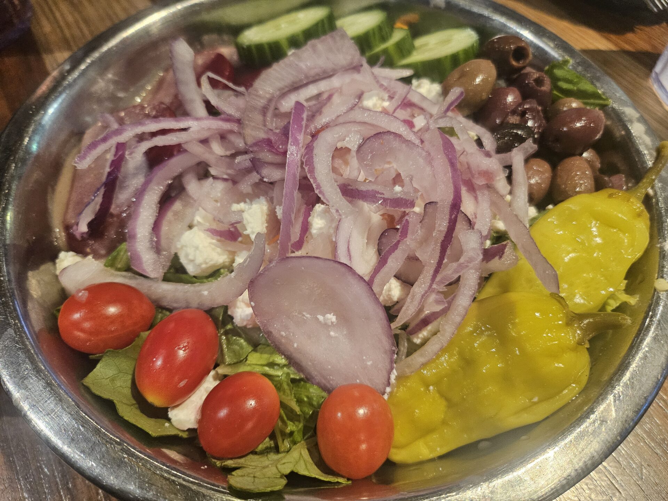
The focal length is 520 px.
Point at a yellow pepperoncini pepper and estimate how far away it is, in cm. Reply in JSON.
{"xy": [495, 374], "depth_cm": 13.0}
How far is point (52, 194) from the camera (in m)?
0.163
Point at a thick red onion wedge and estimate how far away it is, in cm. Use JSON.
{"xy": [170, 289], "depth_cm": 14.9}
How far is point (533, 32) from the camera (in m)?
0.202
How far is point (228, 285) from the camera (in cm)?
14.4
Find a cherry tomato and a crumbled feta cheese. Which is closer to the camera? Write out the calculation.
Cherry tomato: at (176, 357), depth ≈ 13.0 cm
Crumbled feta cheese: at (201, 253), depth ≈ 15.4 cm
Comparison: 13.0 < 15.4
Closer to the camera: cherry tomato
